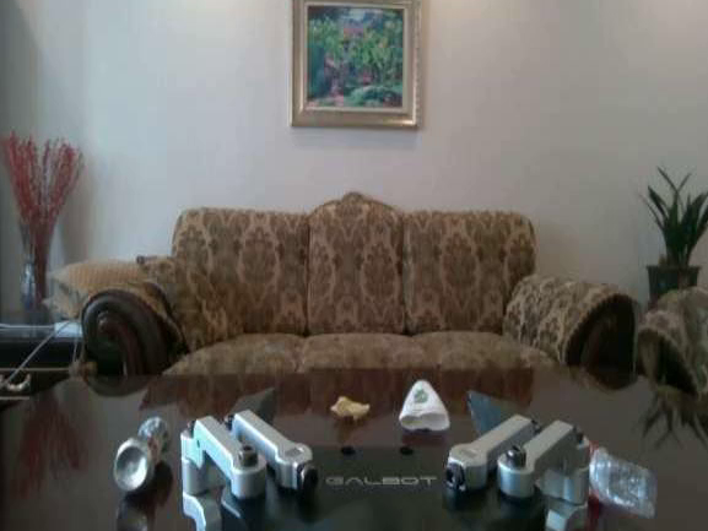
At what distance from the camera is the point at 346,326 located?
2152 millimetres

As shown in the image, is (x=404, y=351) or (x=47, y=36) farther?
(x=47, y=36)

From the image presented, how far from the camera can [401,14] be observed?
254.8 centimetres

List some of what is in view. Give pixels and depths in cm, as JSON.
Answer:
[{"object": "packet", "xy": [423, 406], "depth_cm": 84.3}, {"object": "wrapper", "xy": [619, 477], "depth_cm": 57.4}]

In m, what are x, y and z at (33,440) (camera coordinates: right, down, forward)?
(-0.613, 0.252, 0.748)

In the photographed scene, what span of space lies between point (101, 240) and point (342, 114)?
5.359 ft

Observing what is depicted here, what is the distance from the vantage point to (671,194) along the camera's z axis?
266.6cm

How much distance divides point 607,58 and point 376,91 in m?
1.536

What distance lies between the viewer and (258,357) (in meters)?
1.633

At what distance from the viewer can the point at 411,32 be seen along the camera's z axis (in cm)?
255.3

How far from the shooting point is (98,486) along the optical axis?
0.600 m

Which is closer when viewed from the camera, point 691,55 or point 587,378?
point 587,378

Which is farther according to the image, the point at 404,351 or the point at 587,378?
the point at 404,351

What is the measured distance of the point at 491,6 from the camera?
2.600 metres

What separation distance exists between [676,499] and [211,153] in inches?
98.26

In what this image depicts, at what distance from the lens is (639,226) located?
8.745ft

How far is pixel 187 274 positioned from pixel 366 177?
47.87 inches

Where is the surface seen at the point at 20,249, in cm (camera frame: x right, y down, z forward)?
(-209.8, -7.5, 246.5)
